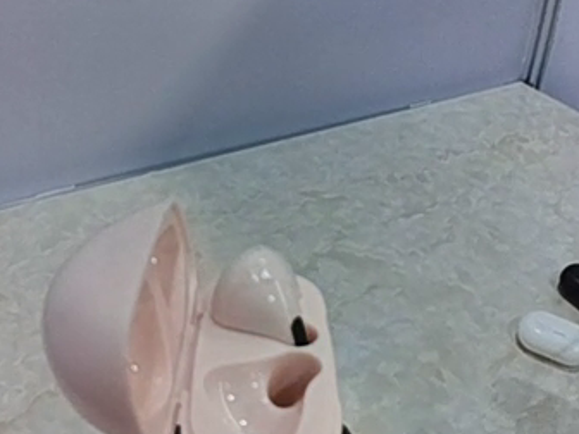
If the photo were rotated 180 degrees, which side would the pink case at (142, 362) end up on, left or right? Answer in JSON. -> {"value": "right"}
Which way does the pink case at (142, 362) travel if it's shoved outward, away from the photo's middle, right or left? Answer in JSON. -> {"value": "left"}
